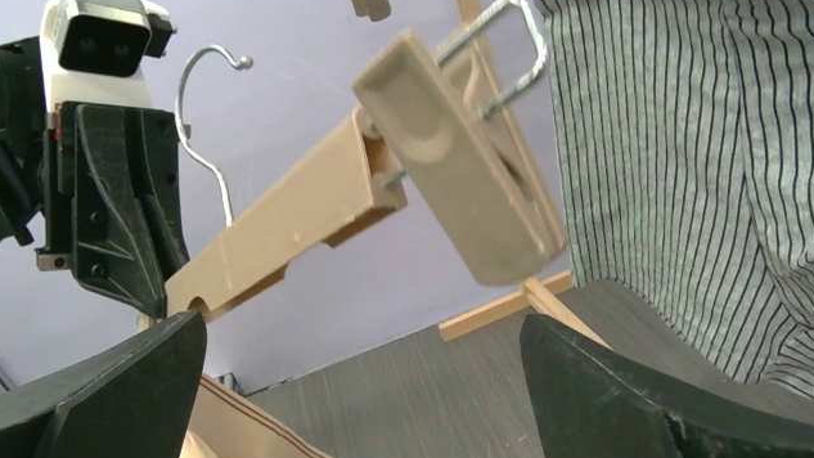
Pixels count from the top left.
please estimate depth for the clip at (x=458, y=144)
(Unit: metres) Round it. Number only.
0.11

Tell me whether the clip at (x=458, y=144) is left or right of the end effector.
right

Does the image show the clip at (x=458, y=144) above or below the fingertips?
above

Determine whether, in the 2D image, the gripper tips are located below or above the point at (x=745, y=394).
above

